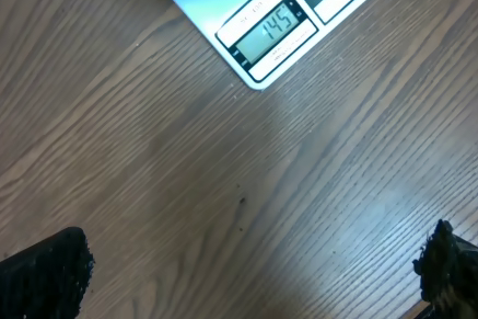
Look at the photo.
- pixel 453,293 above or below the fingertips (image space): below
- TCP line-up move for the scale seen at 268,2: right: 0.4cm and up: 3.3cm
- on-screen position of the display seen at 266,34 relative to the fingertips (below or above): above
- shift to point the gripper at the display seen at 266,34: right: 0.2cm and up: 0.9cm
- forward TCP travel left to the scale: 22.7cm
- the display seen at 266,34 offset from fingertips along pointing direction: 22.3cm
